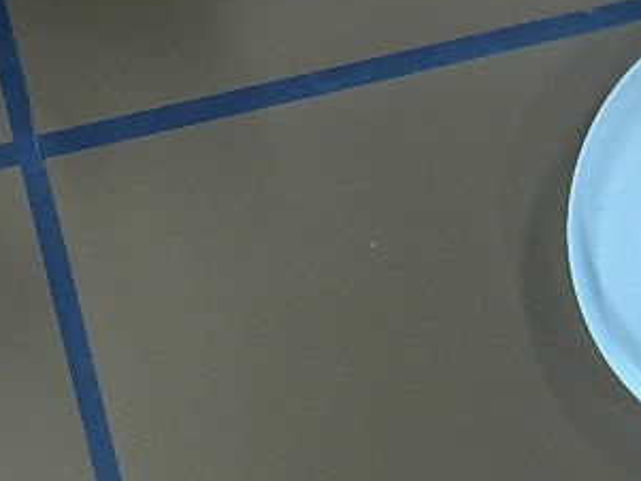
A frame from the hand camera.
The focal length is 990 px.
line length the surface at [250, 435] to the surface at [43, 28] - 18 centimeters
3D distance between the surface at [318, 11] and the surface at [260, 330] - 13 centimeters
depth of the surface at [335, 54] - 38 centimeters
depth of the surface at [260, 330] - 39 centimeters
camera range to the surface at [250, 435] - 39 centimeters
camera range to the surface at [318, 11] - 38 centimeters
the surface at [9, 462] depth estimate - 37 centimeters
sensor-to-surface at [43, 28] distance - 37 centimeters
